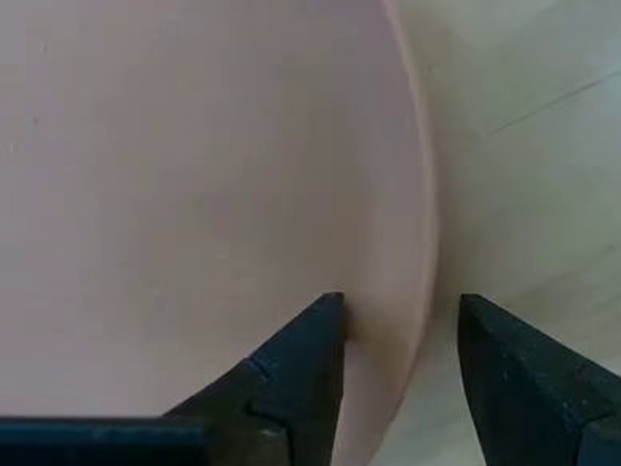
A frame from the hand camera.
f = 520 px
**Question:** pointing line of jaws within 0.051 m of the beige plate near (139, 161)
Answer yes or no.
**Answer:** no

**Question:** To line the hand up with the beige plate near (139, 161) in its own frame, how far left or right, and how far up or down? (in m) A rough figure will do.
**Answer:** 0.06 m left, then 0.03 m up

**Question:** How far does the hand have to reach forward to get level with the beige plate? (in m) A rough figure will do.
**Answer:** 0.01 m

